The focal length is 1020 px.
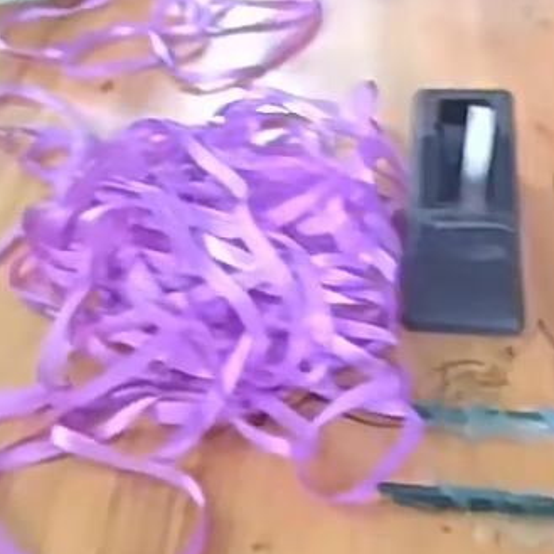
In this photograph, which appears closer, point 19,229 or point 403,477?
point 403,477

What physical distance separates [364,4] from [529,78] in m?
0.19

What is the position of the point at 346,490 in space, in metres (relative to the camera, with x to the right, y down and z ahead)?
(0.029, 0.090, 0.446)

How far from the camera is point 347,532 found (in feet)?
1.42

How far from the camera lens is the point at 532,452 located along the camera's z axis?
46.4 centimetres

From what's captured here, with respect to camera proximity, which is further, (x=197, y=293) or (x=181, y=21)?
(x=181, y=21)

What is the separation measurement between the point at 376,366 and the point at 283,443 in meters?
0.07

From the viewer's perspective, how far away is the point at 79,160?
632 mm

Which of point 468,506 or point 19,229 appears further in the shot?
point 19,229

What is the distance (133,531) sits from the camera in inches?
17.36

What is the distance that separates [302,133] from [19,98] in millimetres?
232

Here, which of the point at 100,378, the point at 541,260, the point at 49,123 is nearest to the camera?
the point at 100,378

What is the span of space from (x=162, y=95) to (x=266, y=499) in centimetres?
41.7

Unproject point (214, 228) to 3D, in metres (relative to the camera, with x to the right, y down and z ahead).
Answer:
(-0.033, -0.026, 0.532)

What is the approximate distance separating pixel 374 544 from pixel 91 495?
4.92 inches

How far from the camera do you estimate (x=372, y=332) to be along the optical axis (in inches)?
19.88

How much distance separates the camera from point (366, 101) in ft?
2.23

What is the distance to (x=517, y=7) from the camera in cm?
84.2

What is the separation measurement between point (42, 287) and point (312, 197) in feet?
0.52

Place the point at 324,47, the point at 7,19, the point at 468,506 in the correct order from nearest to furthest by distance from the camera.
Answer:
the point at 468,506 < the point at 324,47 < the point at 7,19

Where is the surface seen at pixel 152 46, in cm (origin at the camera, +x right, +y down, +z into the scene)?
(-10.4, -19.1, 82.8)

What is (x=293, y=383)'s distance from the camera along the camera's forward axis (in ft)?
1.61

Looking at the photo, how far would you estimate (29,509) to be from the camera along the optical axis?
1.478 feet
